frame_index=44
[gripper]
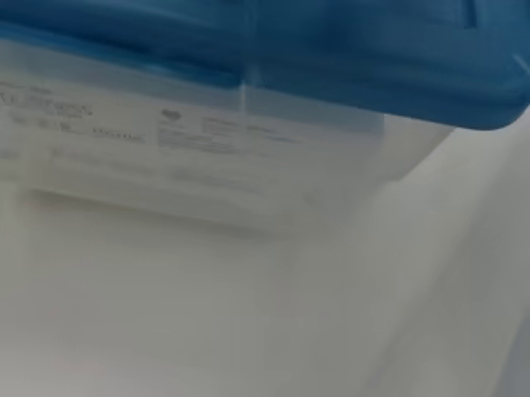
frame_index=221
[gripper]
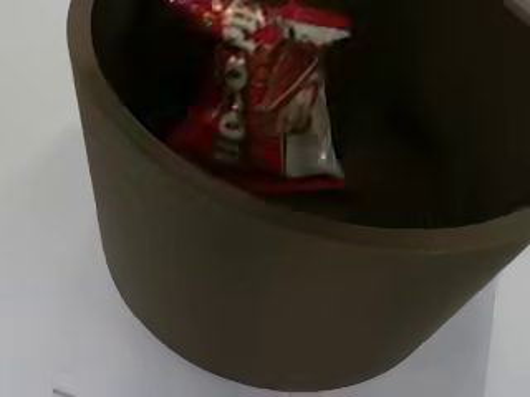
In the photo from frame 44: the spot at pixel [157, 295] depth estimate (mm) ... 336
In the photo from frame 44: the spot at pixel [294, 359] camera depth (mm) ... 329
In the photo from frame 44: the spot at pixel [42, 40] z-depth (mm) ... 162
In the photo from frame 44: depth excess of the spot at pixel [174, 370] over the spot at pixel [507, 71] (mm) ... 146
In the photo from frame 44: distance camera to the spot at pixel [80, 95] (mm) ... 223
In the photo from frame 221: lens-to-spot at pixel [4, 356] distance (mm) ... 179
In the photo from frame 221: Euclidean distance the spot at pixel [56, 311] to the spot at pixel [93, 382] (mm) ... 32
